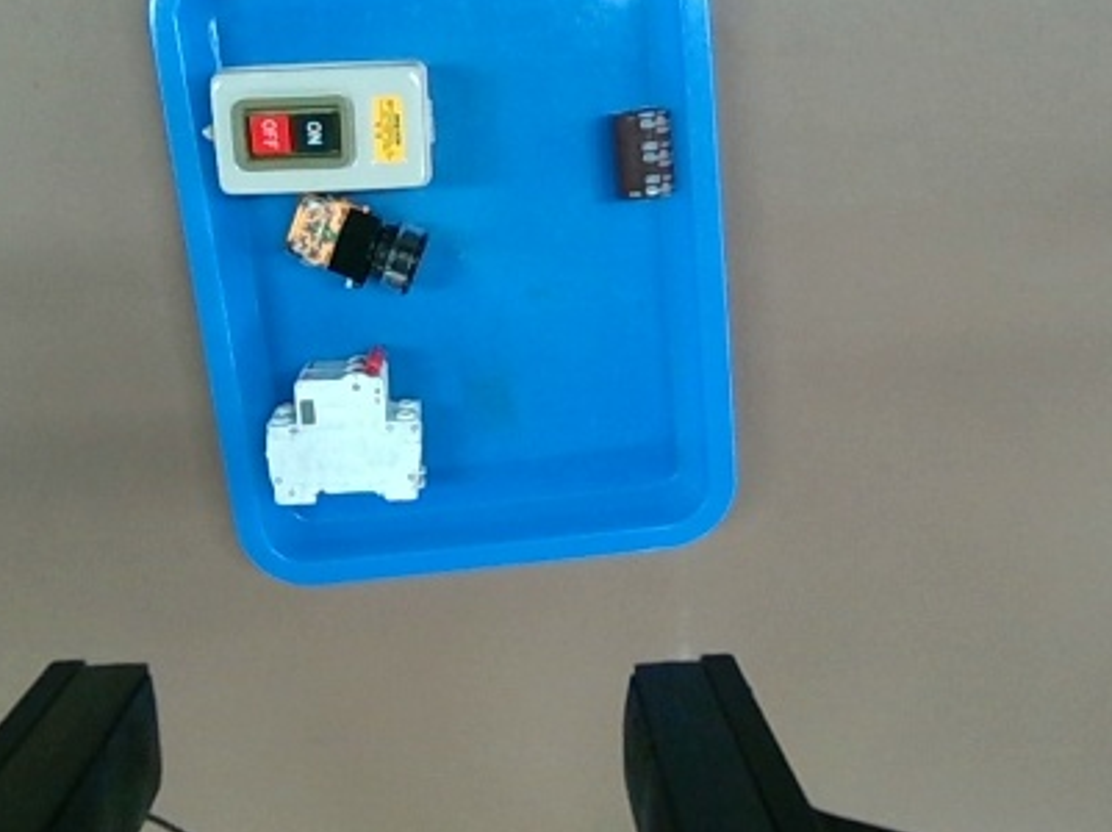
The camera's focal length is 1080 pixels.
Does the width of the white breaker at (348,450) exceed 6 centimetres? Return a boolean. True
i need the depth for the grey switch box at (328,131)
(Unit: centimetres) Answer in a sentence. In this image, the depth of the grey switch box at (328,131) is roughly 49.3 centimetres.
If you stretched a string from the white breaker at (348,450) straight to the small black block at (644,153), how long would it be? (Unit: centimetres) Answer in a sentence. The distance from the white breaker at (348,450) to the small black block at (644,153) is 20.9 centimetres.
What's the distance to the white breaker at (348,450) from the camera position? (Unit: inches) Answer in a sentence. Looking through the camera, the white breaker at (348,450) is about 21.6 inches away.
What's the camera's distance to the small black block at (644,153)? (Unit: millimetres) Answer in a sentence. The small black block at (644,153) has a depth from the camera of 522 millimetres.
